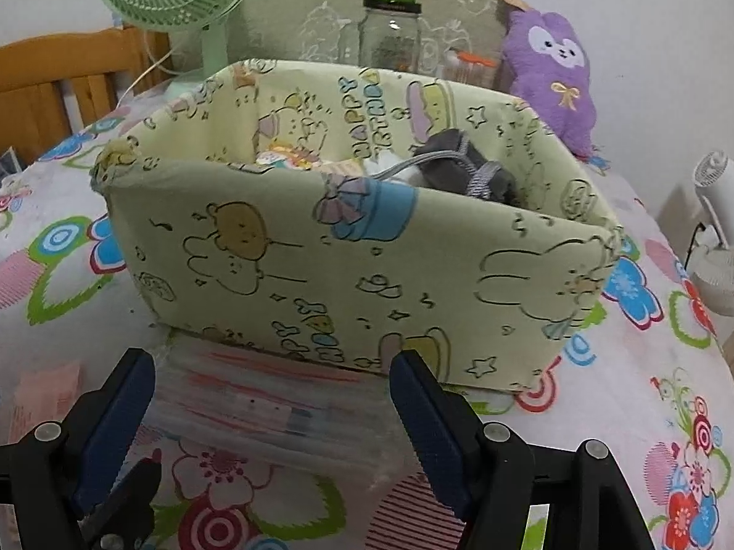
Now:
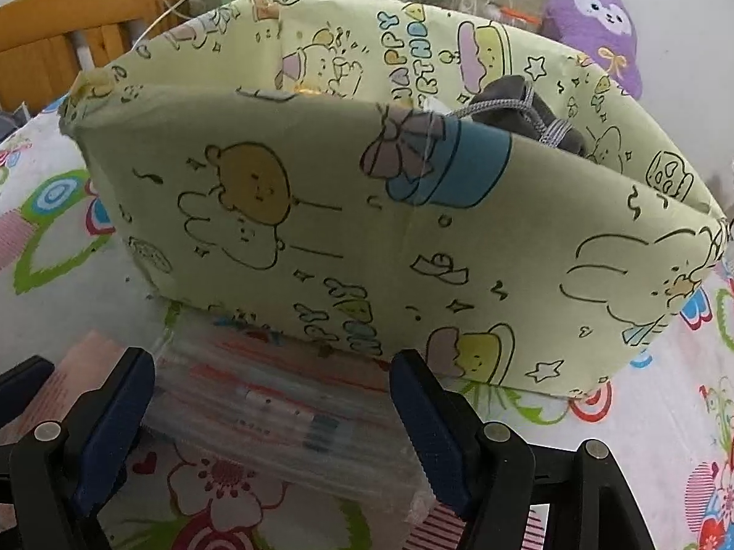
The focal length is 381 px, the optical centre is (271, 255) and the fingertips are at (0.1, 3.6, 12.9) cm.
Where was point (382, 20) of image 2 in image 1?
[343, 85]
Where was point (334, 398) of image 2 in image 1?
[307, 392]
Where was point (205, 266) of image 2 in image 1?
[203, 294]
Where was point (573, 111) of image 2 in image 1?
[510, 151]
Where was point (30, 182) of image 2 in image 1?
[34, 226]
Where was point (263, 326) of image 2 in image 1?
[248, 343]
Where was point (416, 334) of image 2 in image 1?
[368, 341]
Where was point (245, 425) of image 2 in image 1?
[236, 420]
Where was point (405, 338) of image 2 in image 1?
[360, 345]
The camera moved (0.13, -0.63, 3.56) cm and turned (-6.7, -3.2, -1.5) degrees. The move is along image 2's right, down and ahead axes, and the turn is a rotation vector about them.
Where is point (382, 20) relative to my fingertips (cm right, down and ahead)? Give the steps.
In image 1: (343, 85)
Lens distortion: too large to triangulate
Depth by eye ≈ 16.8 cm
Right of the camera ≈ 5.9 cm
Down from the camera ≈ -12.5 cm
From the fingertips = (right, down, depth) − fingertips = (5.9, -12.5, 16.8) − (0.1, 3.6, 12.9) = (5.8, -16.1, 3.9) cm
Between the fingers? no
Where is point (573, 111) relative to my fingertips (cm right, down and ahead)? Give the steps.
In image 1: (510, 151)
Lens distortion: too large to triangulate
Depth by eye ≈ 14.1 cm
Right of the camera ≈ 15.7 cm
Down from the camera ≈ -7.5 cm
From the fingertips = (right, down, depth) − fingertips = (15.7, -7.5, 14.1) − (0.1, 3.6, 12.9) = (15.6, -11.1, 1.2) cm
Between the fingers? no
